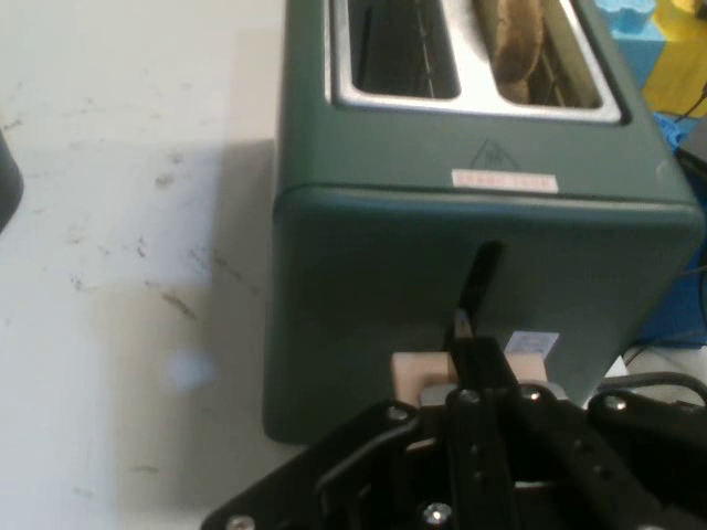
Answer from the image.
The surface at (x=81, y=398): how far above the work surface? about 0mm
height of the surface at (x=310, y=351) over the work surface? about 82mm
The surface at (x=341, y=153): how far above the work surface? about 155mm
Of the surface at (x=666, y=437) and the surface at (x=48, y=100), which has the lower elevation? the surface at (x=48, y=100)
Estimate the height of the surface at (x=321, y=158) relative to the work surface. about 154mm
